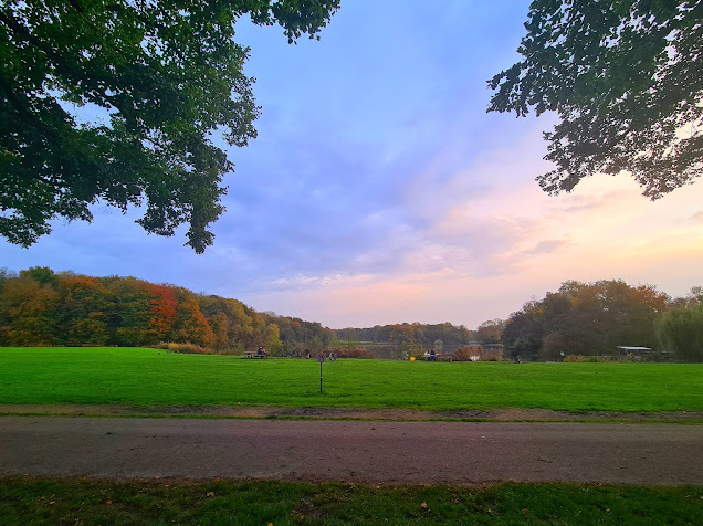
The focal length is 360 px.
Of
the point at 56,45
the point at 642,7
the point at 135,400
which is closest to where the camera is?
the point at 642,7

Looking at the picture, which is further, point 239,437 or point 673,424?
point 673,424

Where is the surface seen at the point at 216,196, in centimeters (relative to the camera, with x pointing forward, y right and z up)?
(925, -344, 169)

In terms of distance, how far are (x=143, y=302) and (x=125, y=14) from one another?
68227mm

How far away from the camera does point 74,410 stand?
32.8ft

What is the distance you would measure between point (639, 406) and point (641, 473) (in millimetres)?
6943

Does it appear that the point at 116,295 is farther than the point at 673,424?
Yes

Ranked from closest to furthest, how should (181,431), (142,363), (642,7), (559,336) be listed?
(642,7)
(181,431)
(142,363)
(559,336)

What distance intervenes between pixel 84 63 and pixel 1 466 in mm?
6710

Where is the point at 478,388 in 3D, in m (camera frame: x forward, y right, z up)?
(13.90, 4.93, -4.89)

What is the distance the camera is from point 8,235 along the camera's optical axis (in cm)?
885

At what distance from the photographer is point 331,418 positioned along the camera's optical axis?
917 cm

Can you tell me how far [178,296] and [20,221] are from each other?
72453mm

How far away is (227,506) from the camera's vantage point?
4.22 meters

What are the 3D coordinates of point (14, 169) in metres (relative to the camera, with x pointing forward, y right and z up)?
(7.12, -6.53, 1.81)

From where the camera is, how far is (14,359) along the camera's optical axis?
76.0 ft

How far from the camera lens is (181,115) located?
6904 millimetres

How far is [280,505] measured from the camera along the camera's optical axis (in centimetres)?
422

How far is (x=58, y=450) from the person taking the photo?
6.44 m

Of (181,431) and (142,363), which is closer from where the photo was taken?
(181,431)

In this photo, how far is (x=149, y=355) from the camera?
3132cm

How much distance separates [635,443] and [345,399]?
24.4 feet

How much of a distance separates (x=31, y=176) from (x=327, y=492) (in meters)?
8.27
